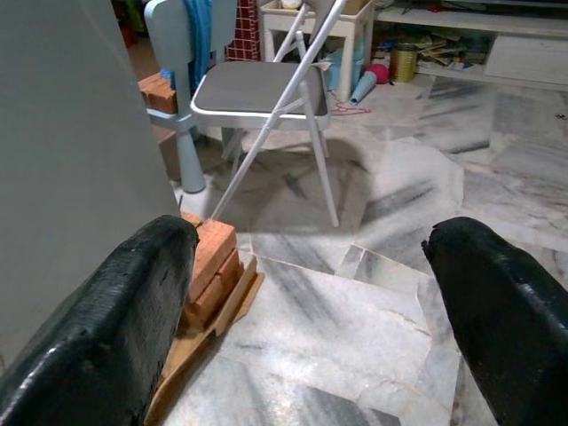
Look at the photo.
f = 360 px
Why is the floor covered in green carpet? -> The floor isn't carpeted in green; it has grey and white marble-look tiles.
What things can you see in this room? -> I can see a folding chair, a light blue wooden chair, some orange bricks, a white stand, a gold-coloured tin, a low white cabinet with clutter and two black gripper fingers.
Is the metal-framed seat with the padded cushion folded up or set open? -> It is set open, standing on its legs.
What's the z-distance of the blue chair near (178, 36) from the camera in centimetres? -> 97.7 centimeters.
